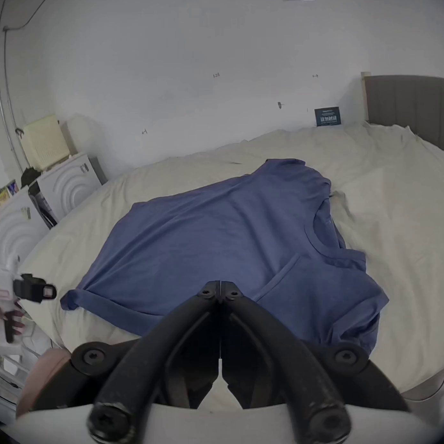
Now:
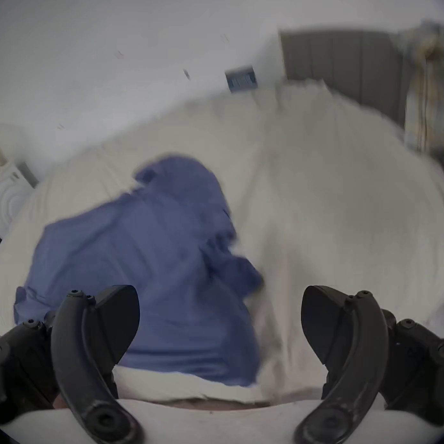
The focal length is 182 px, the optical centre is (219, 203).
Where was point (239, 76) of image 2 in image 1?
[327, 115]
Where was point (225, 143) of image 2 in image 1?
[340, 171]
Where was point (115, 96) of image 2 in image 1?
[206, 113]
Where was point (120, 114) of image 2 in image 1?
[208, 132]
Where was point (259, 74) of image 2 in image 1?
[343, 114]
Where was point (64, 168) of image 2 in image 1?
[143, 170]
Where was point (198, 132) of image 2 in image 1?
[306, 158]
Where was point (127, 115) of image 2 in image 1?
[216, 134]
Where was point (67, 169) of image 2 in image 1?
[147, 172]
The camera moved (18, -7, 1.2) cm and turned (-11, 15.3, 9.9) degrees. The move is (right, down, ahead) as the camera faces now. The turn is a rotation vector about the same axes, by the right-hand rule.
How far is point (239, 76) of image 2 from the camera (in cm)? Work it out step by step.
Match in image 1: (327, 115)
Lens distortion: too large to triangulate
Depth by eye ≈ 93.6 cm
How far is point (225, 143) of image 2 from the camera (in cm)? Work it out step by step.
Match in image 1: (340, 171)
Lens distortion: too large to triangulate
Depth by eye ≈ 48.3 cm
